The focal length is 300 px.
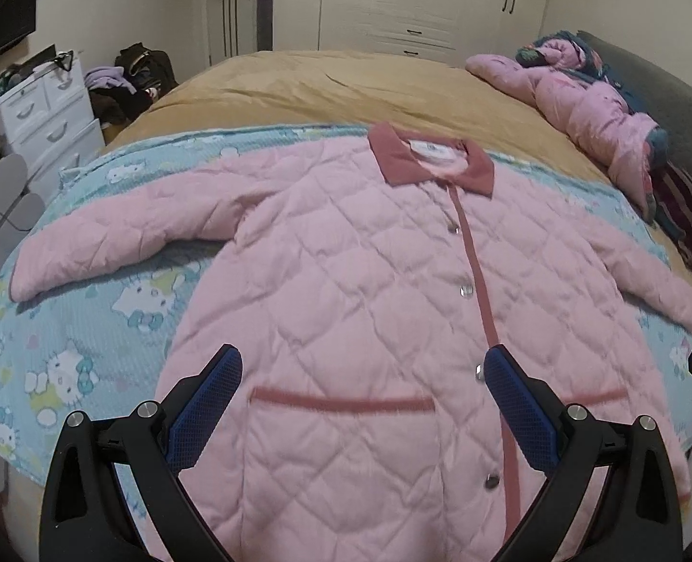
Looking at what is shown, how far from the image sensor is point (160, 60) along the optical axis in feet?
4.366

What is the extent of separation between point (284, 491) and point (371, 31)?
2755 millimetres

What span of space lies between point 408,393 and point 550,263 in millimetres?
274

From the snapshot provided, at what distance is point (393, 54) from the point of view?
196.4 centimetres

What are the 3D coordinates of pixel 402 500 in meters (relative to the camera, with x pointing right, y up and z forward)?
(0.038, -0.159, 0.168)

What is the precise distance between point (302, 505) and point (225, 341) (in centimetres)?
14.6

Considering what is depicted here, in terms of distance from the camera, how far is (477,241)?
0.354 m

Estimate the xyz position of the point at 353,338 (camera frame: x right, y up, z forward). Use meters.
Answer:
(0.006, -0.050, 0.255)

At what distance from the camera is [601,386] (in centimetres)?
21.2

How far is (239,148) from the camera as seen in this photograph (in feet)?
1.629

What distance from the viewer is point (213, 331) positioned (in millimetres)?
238

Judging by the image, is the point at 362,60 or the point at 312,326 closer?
the point at 312,326

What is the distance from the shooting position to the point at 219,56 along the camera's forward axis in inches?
87.85

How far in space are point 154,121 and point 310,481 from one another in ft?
2.900

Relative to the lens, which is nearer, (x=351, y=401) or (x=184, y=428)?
(x=184, y=428)

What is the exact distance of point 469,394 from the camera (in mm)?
224
